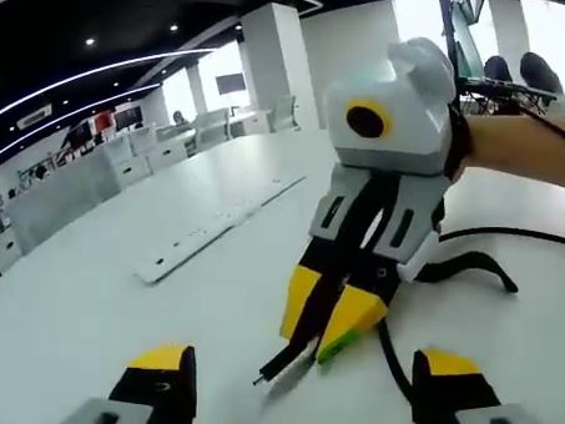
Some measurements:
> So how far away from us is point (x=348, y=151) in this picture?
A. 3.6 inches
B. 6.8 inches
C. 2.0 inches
B.
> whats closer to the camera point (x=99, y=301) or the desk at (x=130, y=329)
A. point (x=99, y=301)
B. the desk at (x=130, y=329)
B.
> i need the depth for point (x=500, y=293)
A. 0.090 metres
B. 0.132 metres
B.
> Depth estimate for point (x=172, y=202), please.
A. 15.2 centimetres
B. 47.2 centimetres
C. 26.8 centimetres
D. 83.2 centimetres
B.
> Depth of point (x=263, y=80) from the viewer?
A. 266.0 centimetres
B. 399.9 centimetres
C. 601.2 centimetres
B.
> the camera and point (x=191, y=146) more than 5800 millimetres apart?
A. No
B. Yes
A.
